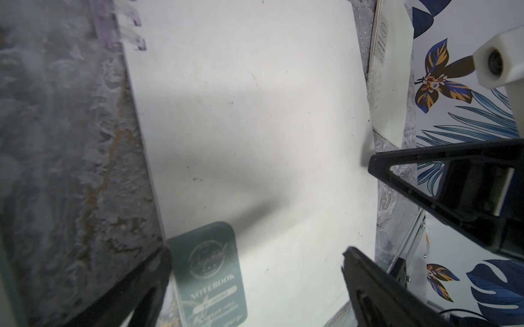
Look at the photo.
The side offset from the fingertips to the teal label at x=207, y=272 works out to 1.2 inches left.
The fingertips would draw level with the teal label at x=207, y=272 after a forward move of 0.2 inches.
